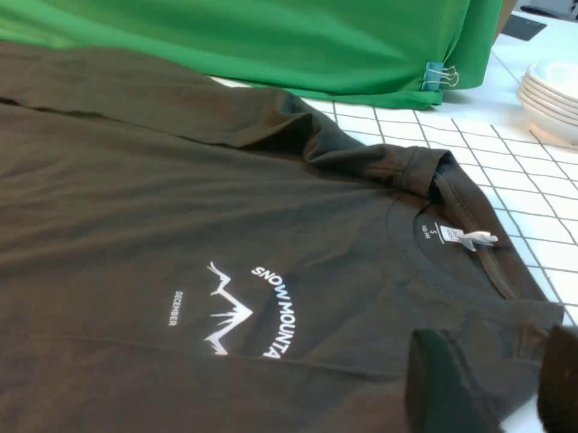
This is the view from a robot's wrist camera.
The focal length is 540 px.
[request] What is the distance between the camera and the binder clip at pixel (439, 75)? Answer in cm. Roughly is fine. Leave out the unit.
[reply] 62
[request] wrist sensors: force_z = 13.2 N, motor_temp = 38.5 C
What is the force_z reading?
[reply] The force_z reading is 13.2 N.
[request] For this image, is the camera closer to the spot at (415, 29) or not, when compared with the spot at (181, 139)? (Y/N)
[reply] N.
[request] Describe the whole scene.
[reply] A dark hoodless shirt with a white mountain design and lettering is spread out on a white surface with a black grid. Behind it hangs green fabric held by a clip, and a stack of white dishes sits at the right edge. Dark, blurry gripper fingers show at the bottom right.
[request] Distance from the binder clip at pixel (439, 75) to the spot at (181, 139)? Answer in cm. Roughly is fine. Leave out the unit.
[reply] 31
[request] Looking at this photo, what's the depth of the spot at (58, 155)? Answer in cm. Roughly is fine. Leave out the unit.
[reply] 45
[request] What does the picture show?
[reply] It shows a dark shirt with a white mountain print lying on a white gridded surface in front of green fabric.
